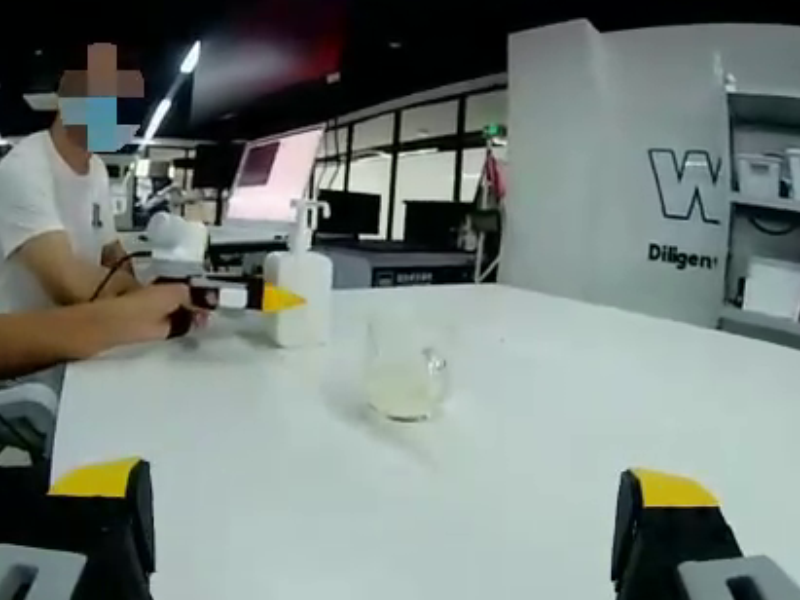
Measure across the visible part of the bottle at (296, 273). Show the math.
True size ≈ 8.9 cm
Edge pixels: (265, 273), (331, 273)
Size in the image = 331 − 265 = 66 px
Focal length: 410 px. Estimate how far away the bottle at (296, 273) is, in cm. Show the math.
Distance from the camera = focal length × true size / size in the image = 410 × 8.9 / 66 = 55.3 cm
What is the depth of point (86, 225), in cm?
76.3
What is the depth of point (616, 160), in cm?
229.6
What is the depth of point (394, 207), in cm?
436.7
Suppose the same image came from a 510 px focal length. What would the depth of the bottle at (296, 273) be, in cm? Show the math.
Distance from the camera = focal length × true size / size in the image = 510 × 8.9 / 66 = 68.8 cm
